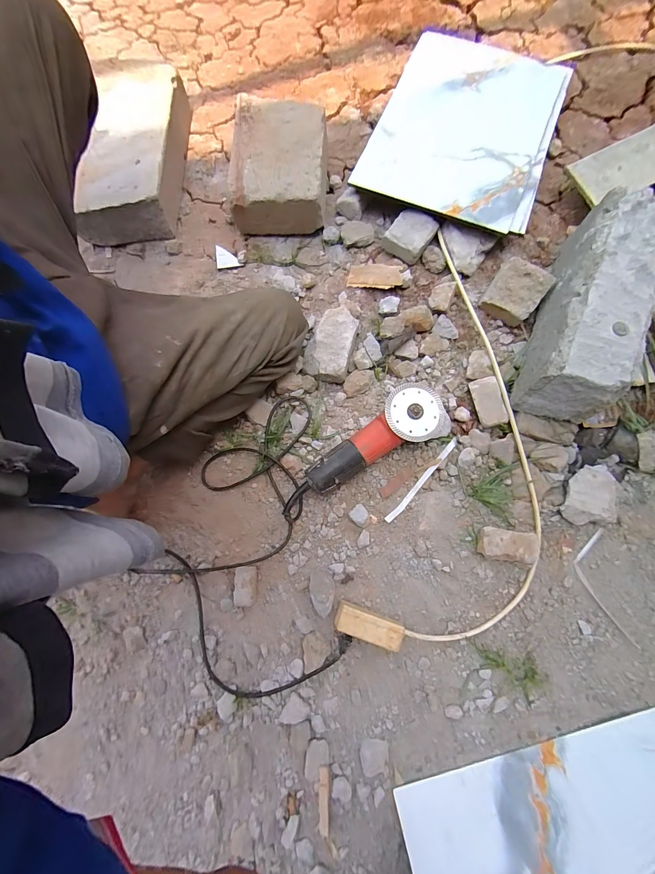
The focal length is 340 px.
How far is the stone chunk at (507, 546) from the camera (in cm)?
61.2
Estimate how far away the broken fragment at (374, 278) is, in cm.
75.3
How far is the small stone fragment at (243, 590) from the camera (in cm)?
60.6
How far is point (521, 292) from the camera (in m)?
0.680
